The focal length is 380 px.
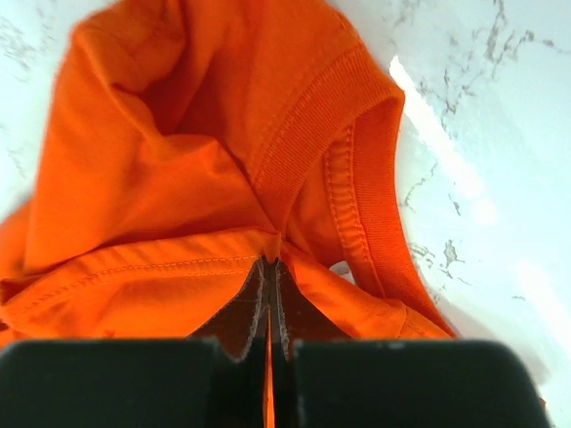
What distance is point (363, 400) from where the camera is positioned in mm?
31

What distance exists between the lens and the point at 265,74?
0.136m

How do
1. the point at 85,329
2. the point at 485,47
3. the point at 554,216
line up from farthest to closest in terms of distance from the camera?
1. the point at 85,329
2. the point at 554,216
3. the point at 485,47

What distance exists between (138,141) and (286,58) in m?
0.061

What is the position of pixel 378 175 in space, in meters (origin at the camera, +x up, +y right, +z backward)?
(0.015, 0.036, -0.151)

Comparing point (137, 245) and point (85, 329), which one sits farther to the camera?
point (85, 329)

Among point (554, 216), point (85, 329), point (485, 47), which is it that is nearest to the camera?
point (485, 47)

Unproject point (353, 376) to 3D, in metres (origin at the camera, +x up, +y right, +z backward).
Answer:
(-0.014, 0.006, -0.032)

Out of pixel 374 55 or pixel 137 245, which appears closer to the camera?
pixel 374 55

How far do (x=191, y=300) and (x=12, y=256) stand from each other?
92 mm

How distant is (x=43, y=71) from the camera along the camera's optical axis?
15.6cm

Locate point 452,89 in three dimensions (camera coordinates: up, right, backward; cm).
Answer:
(4.5, 6.0, -13.7)

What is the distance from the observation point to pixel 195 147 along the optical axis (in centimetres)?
14.2

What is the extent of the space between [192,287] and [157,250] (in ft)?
0.077

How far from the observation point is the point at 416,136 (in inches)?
5.78

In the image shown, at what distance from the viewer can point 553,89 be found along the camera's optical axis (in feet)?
0.436

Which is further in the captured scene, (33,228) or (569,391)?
(569,391)

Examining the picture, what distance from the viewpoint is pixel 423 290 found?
0.557 ft

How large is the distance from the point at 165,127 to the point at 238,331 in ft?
0.319

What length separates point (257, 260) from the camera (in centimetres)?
14.5

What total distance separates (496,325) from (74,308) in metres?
0.200

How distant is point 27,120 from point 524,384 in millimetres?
200

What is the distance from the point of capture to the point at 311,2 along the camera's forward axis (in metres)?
0.123
